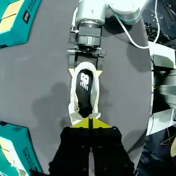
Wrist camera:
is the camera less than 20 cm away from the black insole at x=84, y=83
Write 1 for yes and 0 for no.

0

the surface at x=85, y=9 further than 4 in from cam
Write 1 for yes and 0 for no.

1

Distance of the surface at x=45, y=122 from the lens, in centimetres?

Approx. 38.4 cm.

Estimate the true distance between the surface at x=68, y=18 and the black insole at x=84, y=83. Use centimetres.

Approx. 31.8 cm.

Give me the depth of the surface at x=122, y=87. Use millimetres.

Approx. 405 mm.

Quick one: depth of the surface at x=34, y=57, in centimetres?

Approx. 36.7 cm.

